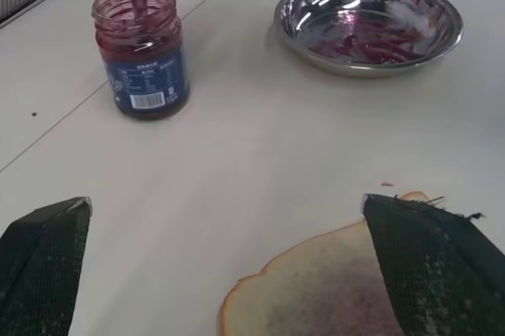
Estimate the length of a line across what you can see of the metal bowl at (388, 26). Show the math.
True size: about 13.6 cm
Opposite edges: (277, 26), (463, 26)
Size in the image = 463 - 277 = 186 px
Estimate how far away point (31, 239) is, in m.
0.070
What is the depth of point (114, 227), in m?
0.235
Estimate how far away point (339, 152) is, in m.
0.254
